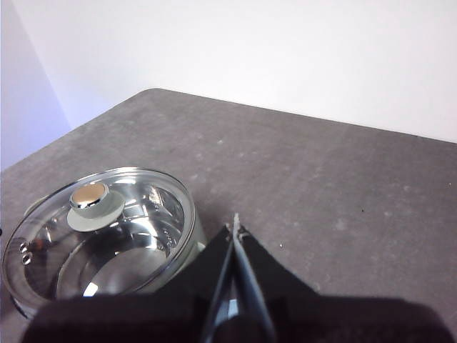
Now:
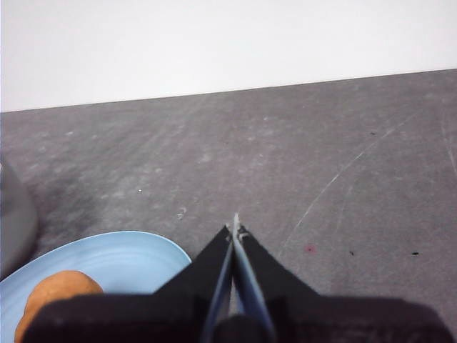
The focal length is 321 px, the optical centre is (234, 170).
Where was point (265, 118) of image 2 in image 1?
[405, 188]
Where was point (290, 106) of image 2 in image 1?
[436, 177]
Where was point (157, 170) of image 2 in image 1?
[295, 224]
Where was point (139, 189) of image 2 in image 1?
[280, 244]
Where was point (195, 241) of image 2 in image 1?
hidden
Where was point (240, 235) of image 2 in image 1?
on the gripper
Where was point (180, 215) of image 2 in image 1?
hidden
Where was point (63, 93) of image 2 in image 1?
[214, 87]
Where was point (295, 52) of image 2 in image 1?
out of view
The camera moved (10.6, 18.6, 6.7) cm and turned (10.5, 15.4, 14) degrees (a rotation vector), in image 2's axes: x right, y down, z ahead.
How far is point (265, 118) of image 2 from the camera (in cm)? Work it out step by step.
Match in image 1: (405, 188)
Lens distortion: small
Without the rotation = (405, 188) rotated by (-10.5, -15.4, -14) degrees = (314, 214)
Disparity in y = 214 - 118 = 96 px
Pixels from centre = 214 - 170 = 44 px
Depth = (focal length * move down - pixels from centre * move ahead) / disparity = (321 * 18.6 - 44 * 6.7) / 96 = (5970.6 - 294.8) / 96 = 5675.8 / 96 = 59.1 cm
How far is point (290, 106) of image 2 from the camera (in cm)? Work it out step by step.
Match in image 1: (436, 177)
Lens distortion: small
Without the rotation = (436, 177) rotated by (-10.5, -15.4, -14) degrees = (335, 198)
Disparity in y = 198 - 106 = 92 px
Pixels from centre = 198 - 170 = 28 px
Depth = (focal length * move down - pixels from centre * move ahead) / disparity = (321 * 18.6 - 28 * 6.7) / 92 = (5970.6 - 187.6) / 92 = 5783 / 92 = 62.9 cm
